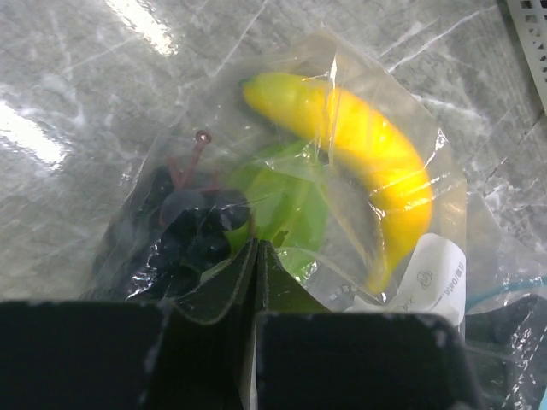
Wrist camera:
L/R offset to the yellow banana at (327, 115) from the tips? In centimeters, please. 3.3 centimeters right
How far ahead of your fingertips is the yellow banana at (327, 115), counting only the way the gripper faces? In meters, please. 0.063 meters
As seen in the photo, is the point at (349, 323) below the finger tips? yes
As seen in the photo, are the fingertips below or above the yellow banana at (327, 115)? below
